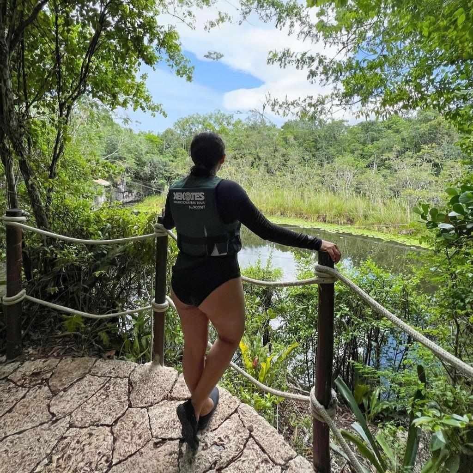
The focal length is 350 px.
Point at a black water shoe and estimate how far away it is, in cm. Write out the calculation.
Location: (188, 424)
Endpoints: (184, 402), (194, 451)
Apparent span = √((194 − 184)² + (451 − 402)²) = 50 px
Actual span ≈ 23.5 cm
Distance from the camera = focal length × actual span ÷ apparent span = 350 × 23.5 ÷ 50 = 164.5 cm
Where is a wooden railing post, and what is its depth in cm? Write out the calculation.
Location: (323, 370)
Endpoints: (319, 472), (327, 253)
Apparent span = √((327 − 319)² + (472 − 253)²) = 219 px
Actual span ≈ 97.3 cm
Distance from the camera = focal length × actual span ÷ apparent span = 350 × 97.3 ÷ 219 = 155.5 cm
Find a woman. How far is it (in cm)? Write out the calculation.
Location: (213, 272)
Endpoints: (194, 447), (222, 142)
Apparent span = √((222 − 194)² + (447 − 142)²) = 306 px
Actual span ≈ 137.1 cm
Distance from the camera = focal length × actual span ÷ apparent span = 350 × 137.1 ÷ 306 = 156.8 cm
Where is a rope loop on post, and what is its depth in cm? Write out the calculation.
Location: (321, 409)
Endpoints: (310, 394), (334, 417)
Apparent span = √((334 − 310)² + (417 − 394)²) = 33 px
Actual span ≈ 14.9 cm
Distance from the camera = focal length × actual span ÷ apparent span = 350 × 14.9 ÷ 33 = 158.0 cm
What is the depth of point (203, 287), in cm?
154.1
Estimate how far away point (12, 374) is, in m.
2.258
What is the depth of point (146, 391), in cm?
211.6
